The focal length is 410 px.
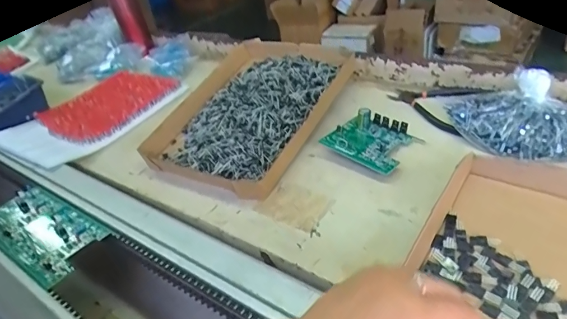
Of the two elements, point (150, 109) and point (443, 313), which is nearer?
point (443, 313)

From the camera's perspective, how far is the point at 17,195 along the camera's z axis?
0.647 m

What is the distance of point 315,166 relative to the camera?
0.562 metres

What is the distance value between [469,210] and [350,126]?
0.699 ft

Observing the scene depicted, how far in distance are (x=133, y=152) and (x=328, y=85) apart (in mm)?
388

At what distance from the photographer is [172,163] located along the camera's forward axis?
0.635 meters

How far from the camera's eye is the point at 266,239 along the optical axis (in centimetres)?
47.4

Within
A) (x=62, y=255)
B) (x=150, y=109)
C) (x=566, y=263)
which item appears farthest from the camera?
(x=150, y=109)

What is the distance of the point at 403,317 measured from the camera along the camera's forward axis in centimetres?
23.6

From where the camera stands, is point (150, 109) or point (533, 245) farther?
point (150, 109)

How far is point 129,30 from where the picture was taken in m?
1.048

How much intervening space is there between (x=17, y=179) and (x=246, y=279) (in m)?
0.610

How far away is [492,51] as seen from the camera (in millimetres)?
2524

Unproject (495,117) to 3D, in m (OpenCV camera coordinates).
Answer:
(0.268, -0.053, 0.516)

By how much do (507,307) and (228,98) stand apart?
49.5 cm

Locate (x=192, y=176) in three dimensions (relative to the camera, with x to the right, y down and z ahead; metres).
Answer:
(-0.130, 0.024, 0.583)

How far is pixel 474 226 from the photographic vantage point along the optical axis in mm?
421

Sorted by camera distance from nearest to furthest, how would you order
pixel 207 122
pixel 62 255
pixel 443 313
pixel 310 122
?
pixel 443 313 < pixel 62 255 < pixel 310 122 < pixel 207 122

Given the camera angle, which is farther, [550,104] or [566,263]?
[550,104]

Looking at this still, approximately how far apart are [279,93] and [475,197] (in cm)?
33.1

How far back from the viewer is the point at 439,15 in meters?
2.520

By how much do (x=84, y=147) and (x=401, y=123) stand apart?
53.6 centimetres

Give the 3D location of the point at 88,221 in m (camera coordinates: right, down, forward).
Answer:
(-0.266, 0.085, 0.559)
